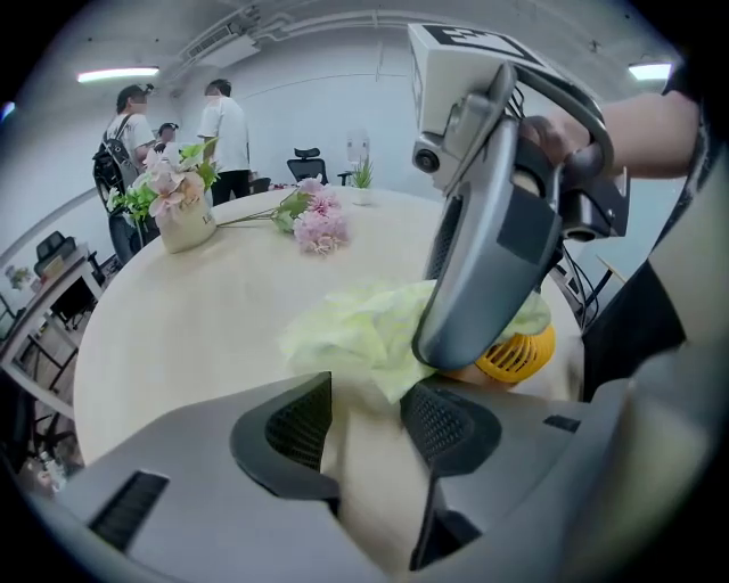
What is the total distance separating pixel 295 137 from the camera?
2.091 meters

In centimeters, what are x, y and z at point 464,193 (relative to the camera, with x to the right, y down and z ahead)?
(5.8, -5.7, 8.5)

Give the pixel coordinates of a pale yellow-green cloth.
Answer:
[353, 329]

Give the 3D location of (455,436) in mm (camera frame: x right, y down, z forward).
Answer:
(27, 44, 39)

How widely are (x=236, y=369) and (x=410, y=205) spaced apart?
0.587 meters

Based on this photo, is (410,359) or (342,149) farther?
(342,149)

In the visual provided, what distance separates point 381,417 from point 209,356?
14.8 cm

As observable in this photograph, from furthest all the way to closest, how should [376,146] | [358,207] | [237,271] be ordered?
[376,146] > [358,207] > [237,271]

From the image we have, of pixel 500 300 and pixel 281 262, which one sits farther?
pixel 281 262

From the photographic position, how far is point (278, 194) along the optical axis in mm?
586

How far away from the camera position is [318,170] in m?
2.046

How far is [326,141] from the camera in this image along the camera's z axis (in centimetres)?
208.3

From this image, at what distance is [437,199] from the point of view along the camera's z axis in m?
2.361

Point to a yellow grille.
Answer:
[518, 356]

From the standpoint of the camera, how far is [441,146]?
96 millimetres

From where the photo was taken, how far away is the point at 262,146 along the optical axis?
2208 mm

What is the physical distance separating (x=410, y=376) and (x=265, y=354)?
0.365 feet

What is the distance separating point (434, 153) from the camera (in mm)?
102

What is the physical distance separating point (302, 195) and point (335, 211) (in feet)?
0.228
